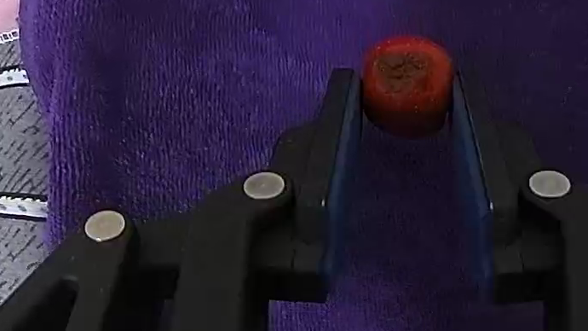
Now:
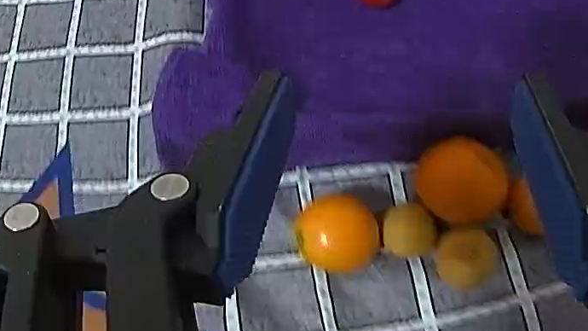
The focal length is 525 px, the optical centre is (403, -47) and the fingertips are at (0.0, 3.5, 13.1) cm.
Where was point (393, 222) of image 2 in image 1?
out of view
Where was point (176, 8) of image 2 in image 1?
[14, 138]
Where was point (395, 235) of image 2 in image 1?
out of view
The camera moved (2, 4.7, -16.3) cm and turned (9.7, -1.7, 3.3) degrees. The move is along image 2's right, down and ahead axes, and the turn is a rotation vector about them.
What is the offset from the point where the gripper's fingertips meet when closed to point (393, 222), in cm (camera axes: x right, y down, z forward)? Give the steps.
Match in image 1: out of view, so can't triangulate
Estimated depth ~ 19.8 cm
Right of the camera ~ -0.4 cm
Down from the camera ~ 11.2 cm
From the fingertips = (right, down, depth) - fingertips = (-0.4, 11.2, 19.8) - (0.0, 3.5, 13.1) = (-0.4, 7.7, 6.7) cm
Between the fingers? no
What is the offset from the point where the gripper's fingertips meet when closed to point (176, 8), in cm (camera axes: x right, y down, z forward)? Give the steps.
Match in image 1: (14, 138)
Lens distortion: too large to triangulate
Estimated depth ~ 26.7 cm
Right of the camera ~ -12.4 cm
Down from the camera ~ 3.1 cm
From the fingertips = (right, down, depth) - fingertips = (-12.4, 3.1, 26.7) - (0.0, 3.5, 13.1) = (-12.4, -0.4, 13.6) cm
Between the fingers? no
